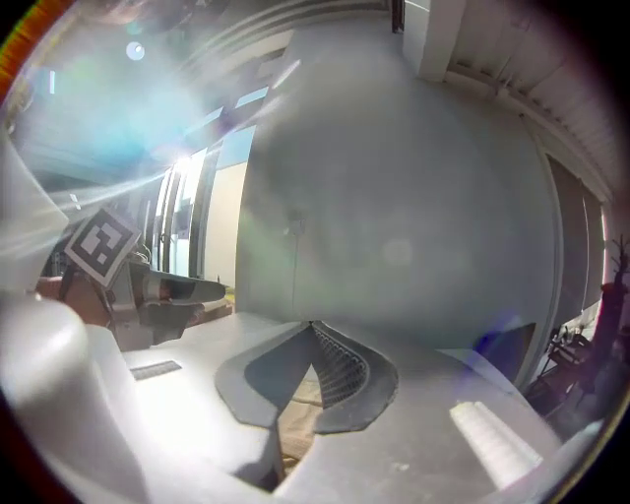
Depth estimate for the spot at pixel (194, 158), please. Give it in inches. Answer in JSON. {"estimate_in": 58.8}
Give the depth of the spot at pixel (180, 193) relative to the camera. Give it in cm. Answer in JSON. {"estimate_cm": 153.4}
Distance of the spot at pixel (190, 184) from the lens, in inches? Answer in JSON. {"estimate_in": 58.1}
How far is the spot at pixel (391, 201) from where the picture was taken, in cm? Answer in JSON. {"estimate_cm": 62.9}
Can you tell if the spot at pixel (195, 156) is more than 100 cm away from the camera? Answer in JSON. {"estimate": true}
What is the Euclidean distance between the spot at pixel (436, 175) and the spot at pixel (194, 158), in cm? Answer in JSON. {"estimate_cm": 254.5}
